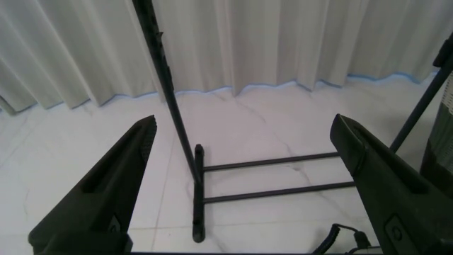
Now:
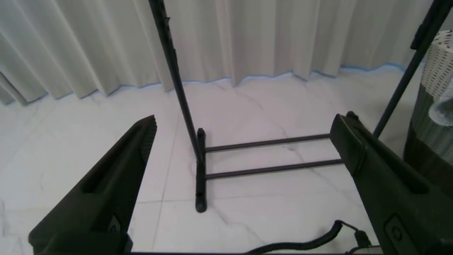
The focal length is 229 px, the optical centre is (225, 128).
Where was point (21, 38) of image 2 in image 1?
[6, 45]
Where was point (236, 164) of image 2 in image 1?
[236, 186]
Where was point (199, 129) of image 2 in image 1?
[197, 146]
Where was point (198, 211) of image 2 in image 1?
[195, 240]
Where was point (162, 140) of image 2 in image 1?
[157, 157]
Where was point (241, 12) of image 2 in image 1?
[243, 18]
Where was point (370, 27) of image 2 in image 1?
[380, 35]
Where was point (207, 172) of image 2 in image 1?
[206, 195]
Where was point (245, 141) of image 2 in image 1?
[247, 159]
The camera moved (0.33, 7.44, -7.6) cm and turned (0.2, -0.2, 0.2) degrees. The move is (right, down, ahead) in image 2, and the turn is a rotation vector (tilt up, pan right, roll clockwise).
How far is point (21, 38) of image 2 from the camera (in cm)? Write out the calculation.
Match in image 1: (6, 45)
Lens distortion: small
Corrected for the turn = (6, 45) rotated by (-0.2, 0.2, -0.2) degrees = (8, 47)
Disparity in x = 8 − 21 = -13 px
Pixels from centre = 8 − 225 = -217 px
Depth = (focal length × move right − pixels from centre × move ahead) / disparity = (229 × 0.33 − (-217) × (-7.6)) / (-13) = (75.57 − 1649.2) / (-13) = -1573.63 / (-13) = 121.0 cm
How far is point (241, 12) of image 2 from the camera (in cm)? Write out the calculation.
Match in image 1: (243, 18)
Lens distortion: small
Corrected for the turn = (243, 18) rotated by (-0.2, 0.2, -0.2) degrees = (243, 19)
Disparity in y = 19 − 12 = 7 px, too small to triangulate
Estimated depth ≈ 116.7 cm
